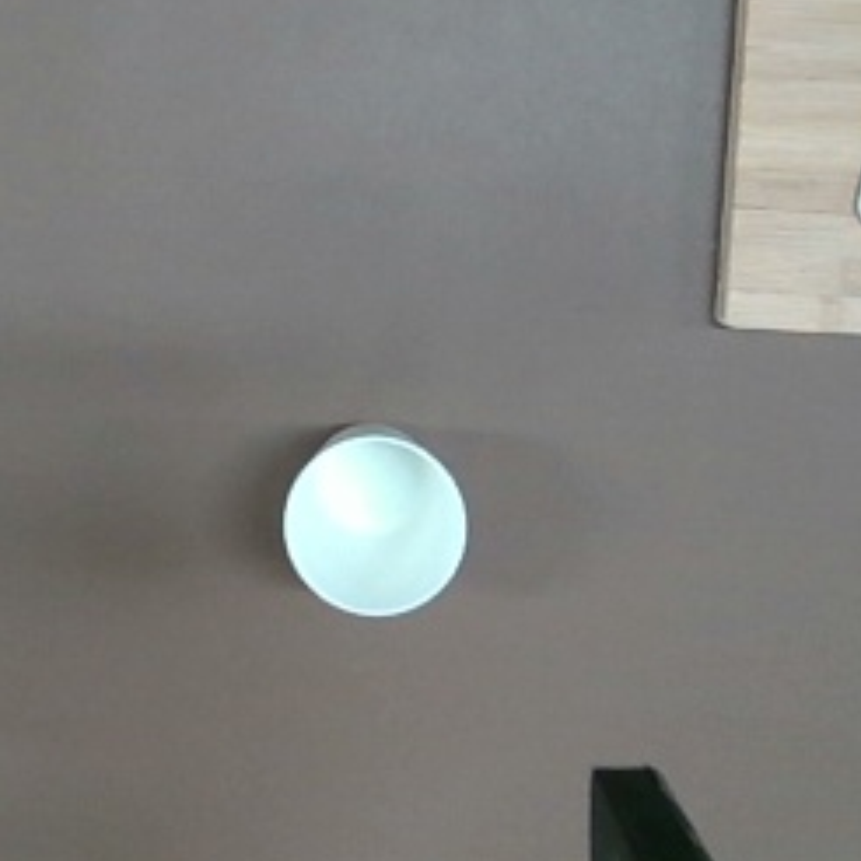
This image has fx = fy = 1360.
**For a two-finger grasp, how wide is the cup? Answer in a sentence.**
Measured across, the cup comes to 7.7 cm.

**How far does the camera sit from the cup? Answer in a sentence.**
The distance from the camera to the cup is 56.9 cm.

